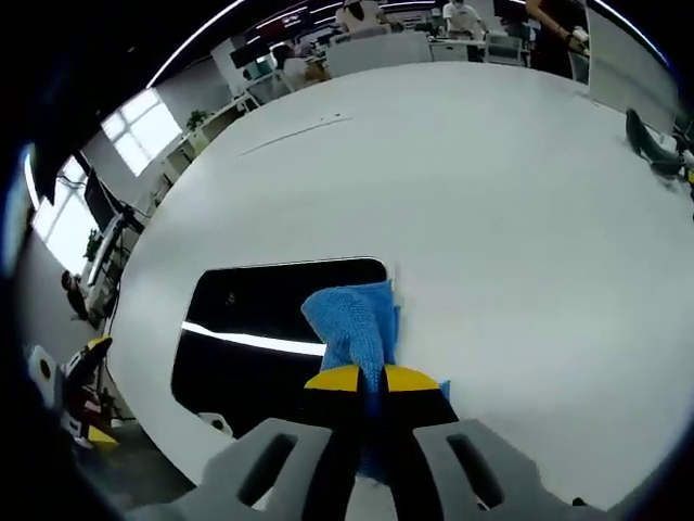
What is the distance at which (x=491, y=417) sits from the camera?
9.7 centimetres

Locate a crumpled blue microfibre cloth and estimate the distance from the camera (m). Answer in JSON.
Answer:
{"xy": [354, 320], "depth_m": 0.114}

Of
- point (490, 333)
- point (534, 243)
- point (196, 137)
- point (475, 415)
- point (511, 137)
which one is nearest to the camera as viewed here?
point (475, 415)

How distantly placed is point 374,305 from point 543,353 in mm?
120

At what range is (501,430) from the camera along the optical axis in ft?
0.29

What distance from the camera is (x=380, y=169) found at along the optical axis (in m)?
0.24

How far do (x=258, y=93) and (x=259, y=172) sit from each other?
2061mm

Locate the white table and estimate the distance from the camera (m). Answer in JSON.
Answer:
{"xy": [488, 195], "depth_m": 0.183}

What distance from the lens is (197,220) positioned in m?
0.33

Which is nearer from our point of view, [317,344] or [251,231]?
[317,344]

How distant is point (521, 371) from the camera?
10.5 cm

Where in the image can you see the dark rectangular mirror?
(249, 315)

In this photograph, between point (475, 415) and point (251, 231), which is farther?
point (251, 231)

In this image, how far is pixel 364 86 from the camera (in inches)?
19.47

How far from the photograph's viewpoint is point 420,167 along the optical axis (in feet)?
0.74

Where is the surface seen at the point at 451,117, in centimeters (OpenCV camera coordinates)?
(14.5, -22.8, 28.0)

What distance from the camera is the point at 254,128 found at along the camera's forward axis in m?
0.55

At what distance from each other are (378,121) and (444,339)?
342 millimetres

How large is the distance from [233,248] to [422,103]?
15.53 inches

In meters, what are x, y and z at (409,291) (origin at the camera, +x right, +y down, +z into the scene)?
(0.036, 0.019, 0.157)
